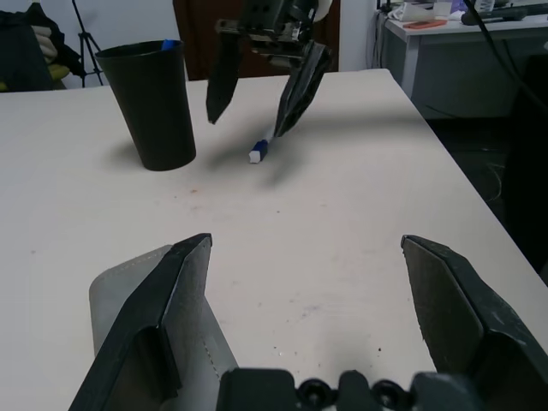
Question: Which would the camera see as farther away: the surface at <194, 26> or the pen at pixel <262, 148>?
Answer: the surface at <194, 26>

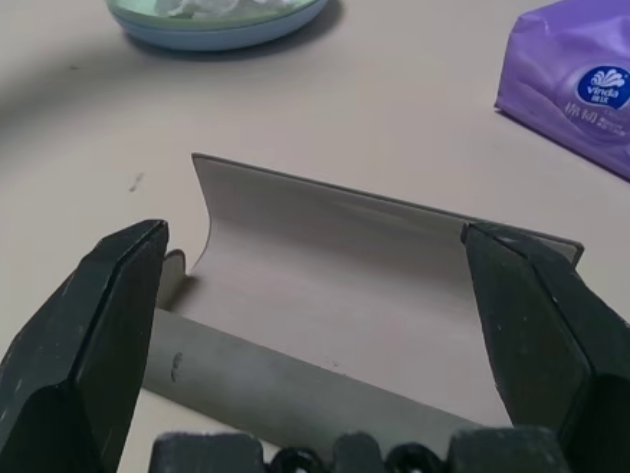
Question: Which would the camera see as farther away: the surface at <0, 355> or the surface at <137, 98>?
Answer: the surface at <137, 98>

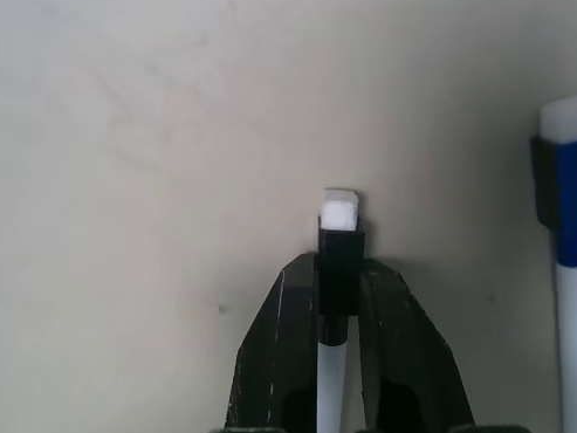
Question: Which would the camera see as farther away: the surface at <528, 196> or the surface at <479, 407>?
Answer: the surface at <479, 407>

